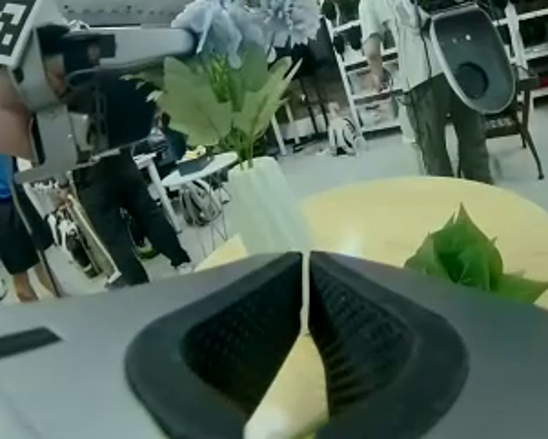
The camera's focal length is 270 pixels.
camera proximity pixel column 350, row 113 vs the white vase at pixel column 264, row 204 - the white vase at pixel column 264, row 204
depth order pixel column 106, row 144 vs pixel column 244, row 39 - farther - pixel column 106, row 144
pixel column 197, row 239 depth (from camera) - 245 centimeters
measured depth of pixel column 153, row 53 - 18 centimeters
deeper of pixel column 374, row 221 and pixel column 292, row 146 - pixel column 292, row 146
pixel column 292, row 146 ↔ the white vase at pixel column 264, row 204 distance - 396 centimeters
